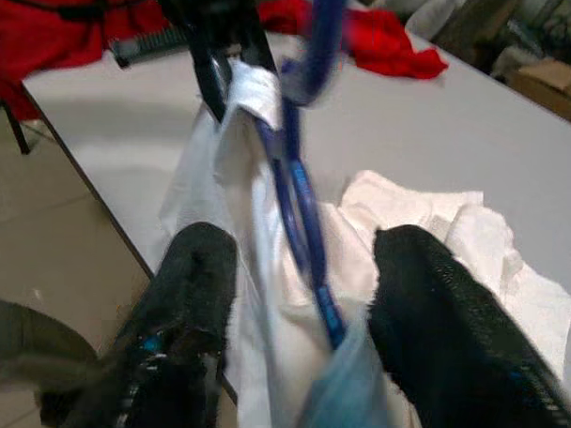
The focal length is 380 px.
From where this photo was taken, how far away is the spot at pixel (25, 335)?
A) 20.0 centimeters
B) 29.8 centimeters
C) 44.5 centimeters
C
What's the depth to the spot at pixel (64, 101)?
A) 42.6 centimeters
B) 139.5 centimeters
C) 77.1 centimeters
A
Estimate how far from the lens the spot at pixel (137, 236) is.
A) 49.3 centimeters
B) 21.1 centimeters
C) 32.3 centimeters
C
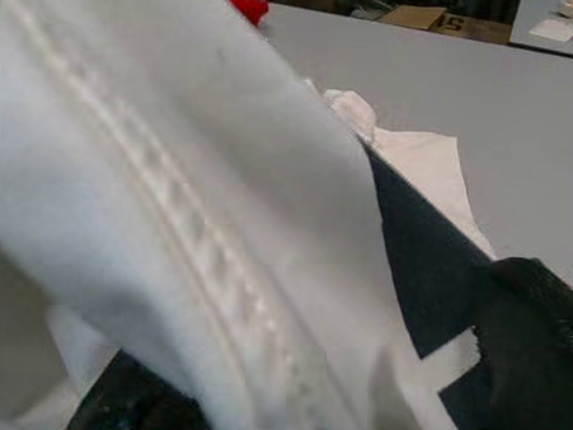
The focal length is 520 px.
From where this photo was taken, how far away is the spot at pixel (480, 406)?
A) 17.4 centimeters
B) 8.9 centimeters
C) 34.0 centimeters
B
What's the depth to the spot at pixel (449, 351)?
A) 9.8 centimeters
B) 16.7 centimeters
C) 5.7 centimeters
A
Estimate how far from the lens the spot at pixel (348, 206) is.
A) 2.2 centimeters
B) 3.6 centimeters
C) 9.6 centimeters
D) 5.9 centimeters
C
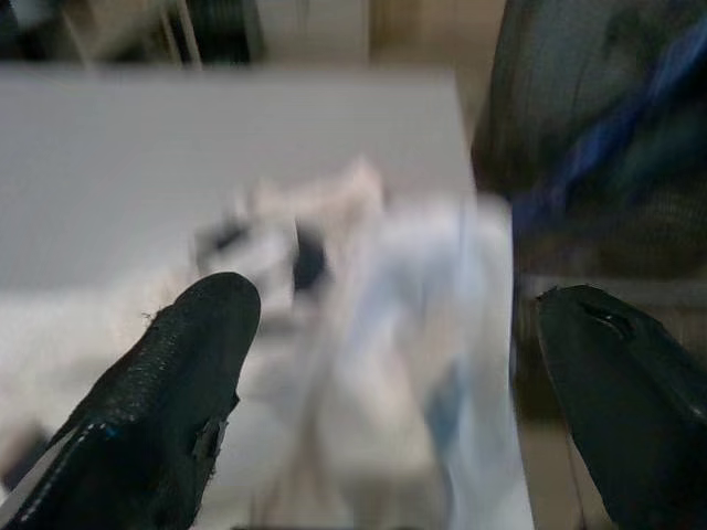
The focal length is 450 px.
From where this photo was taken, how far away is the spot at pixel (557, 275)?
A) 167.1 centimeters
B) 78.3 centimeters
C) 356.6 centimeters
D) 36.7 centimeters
B
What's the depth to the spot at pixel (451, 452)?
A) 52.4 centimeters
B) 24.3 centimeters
B
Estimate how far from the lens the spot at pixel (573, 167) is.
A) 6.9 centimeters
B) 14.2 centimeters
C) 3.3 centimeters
B
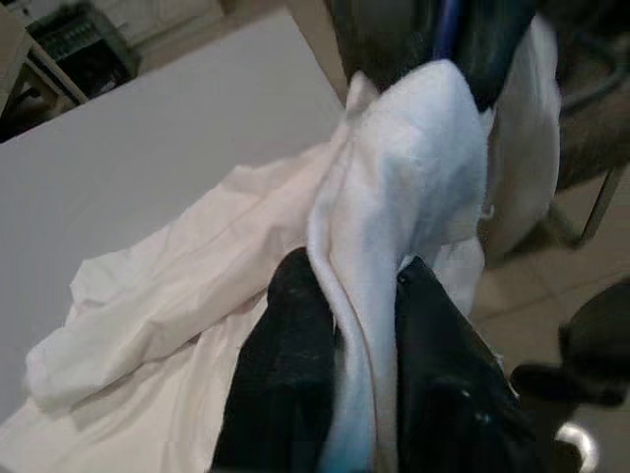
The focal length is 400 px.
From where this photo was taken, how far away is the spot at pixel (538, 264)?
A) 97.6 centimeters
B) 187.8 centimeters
A
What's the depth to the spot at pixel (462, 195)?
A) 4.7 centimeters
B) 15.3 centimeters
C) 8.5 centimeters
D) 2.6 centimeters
C
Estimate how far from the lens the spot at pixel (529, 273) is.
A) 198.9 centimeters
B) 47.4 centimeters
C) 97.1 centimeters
C
